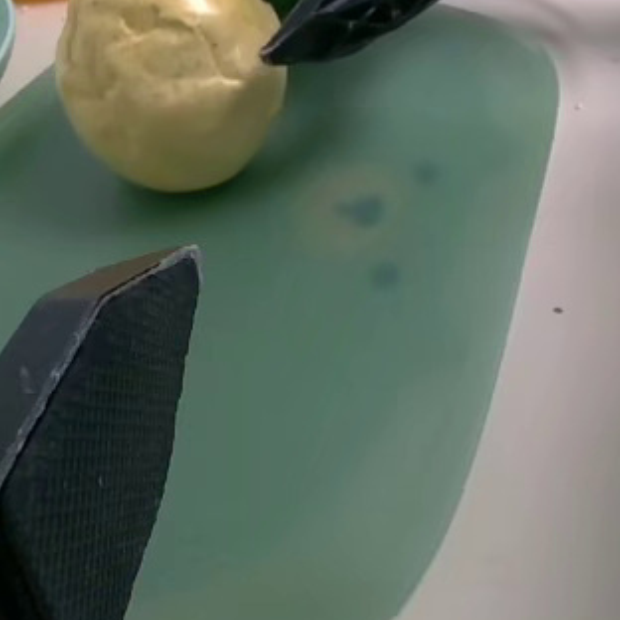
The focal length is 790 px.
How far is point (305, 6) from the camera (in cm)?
22.2
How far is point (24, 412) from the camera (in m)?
0.062
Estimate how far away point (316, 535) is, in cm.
17.8
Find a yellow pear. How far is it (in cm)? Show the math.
Pixel: (165, 82)
Edge pixels: (69, 4), (282, 96)
Span in the image = sqrt((282 - 69)**2 + (96 - 4)**2) = 232 px
Real span ~ 6.7 cm
Depth = focal length * real span / span in the image = 790 * 6.7 / 232 = 22.8 cm
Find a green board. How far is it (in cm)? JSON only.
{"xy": [364, 253], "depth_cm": 24.9}
